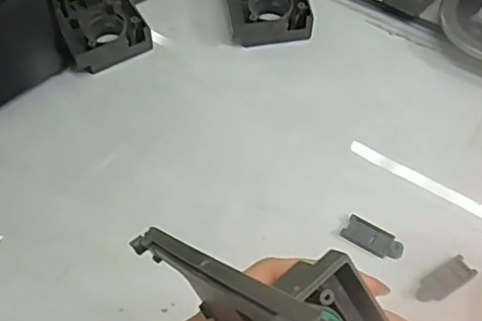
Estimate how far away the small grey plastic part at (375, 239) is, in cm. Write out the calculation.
Endpoints: (344, 223), (402, 255)
Real span: about 3.9 cm
Span in pixels = sqrt((402 - 344)^2 + (255 - 223)^2) = 66 px
Focal length: about 590 px
Distance = focal length * real span / span in pixels = 590 * 3.9 / 66 = 34.9 cm
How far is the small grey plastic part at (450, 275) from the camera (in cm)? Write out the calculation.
Endpoints: (416, 299), (467, 264)
Real span: about 3.5 cm
Span in pixels = sqrt((467 - 416)^2 + (299 - 264)^2) = 62 px
Distance = focal length * real span / span in pixels = 590 * 3.5 / 62 = 33.3 cm
